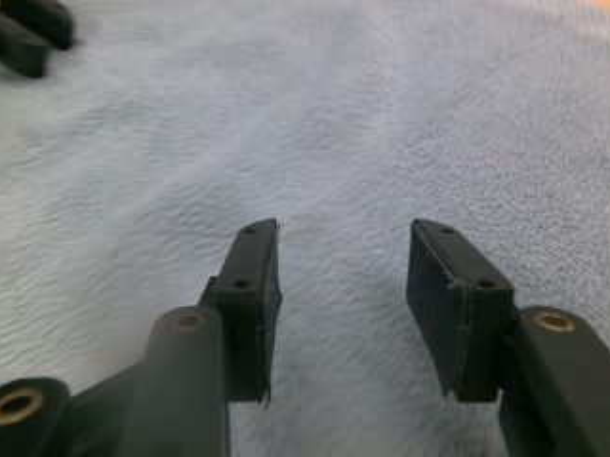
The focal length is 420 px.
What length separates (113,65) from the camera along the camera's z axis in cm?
23.8

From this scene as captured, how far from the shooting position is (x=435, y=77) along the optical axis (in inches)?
7.73

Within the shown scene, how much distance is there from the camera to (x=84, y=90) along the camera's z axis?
9.04 inches

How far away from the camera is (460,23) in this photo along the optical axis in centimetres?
21.3

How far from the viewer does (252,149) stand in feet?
0.621

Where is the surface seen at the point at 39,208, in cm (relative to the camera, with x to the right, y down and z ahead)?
(-12.0, -0.9, 18.7)

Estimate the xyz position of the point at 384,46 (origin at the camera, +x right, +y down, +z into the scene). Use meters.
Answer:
(0.041, -0.094, 0.213)

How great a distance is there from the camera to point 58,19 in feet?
0.774

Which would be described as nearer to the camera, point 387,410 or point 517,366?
point 517,366

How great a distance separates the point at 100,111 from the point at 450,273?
20.7 cm

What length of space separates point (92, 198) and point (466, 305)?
17.1 centimetres

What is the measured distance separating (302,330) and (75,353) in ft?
0.268

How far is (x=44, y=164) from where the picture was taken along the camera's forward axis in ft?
0.663

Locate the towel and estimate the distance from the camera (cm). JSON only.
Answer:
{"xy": [494, 122], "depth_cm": 17.7}

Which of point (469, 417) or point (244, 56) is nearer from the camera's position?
point (469, 417)

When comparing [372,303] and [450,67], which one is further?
[450,67]

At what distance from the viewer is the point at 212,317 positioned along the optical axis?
0.071 m

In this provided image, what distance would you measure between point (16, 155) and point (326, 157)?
0.518 ft
